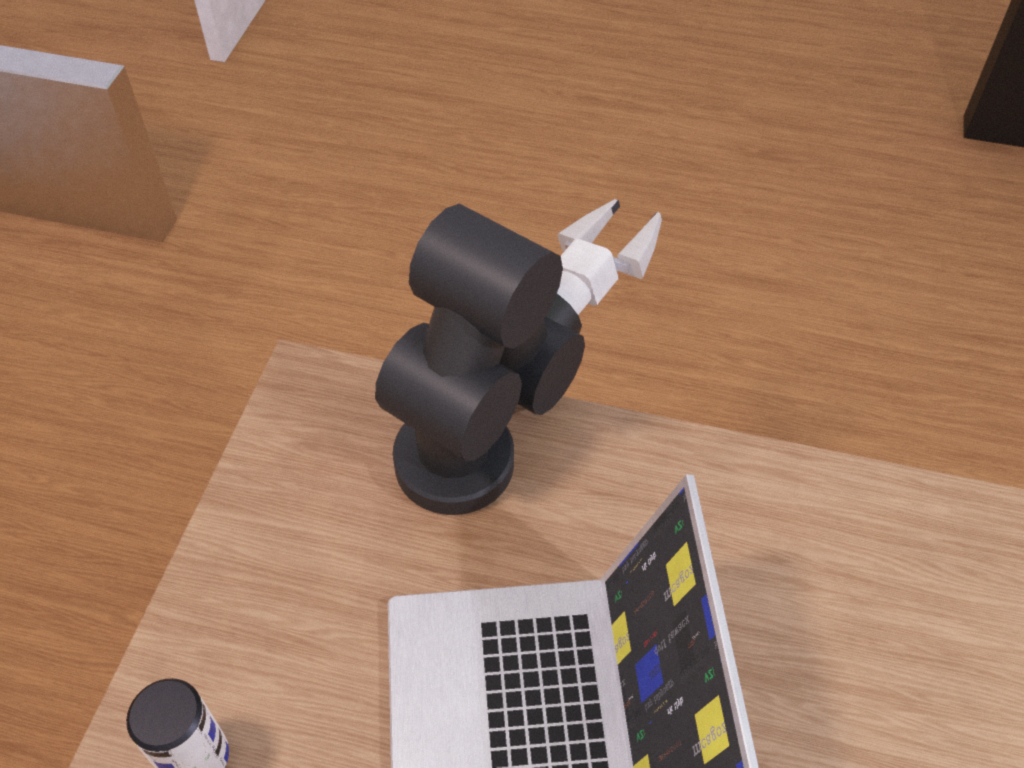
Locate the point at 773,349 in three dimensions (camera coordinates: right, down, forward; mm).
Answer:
(514, -68, 2141)

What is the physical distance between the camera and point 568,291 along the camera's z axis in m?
1.268

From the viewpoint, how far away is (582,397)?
2.071 meters

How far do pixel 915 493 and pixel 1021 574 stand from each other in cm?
13.7

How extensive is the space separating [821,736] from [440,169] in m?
1.681

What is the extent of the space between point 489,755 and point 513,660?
98 millimetres

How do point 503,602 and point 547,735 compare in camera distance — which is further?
point 503,602

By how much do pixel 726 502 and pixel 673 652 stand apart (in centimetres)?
28.5

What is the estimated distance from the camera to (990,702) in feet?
3.570

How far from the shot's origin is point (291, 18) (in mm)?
2798

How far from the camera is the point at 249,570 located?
1177 mm

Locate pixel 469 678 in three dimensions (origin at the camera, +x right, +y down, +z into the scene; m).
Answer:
(-0.043, 0.295, 1.092)

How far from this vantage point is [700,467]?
49.43 inches

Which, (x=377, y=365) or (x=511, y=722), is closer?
(x=511, y=722)

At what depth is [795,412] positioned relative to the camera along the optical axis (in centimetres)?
204.9

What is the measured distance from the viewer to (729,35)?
2.752 metres

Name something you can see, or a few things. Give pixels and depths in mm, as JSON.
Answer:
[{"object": "can", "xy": [176, 727], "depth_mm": 951}]

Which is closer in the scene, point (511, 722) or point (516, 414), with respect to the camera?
point (511, 722)
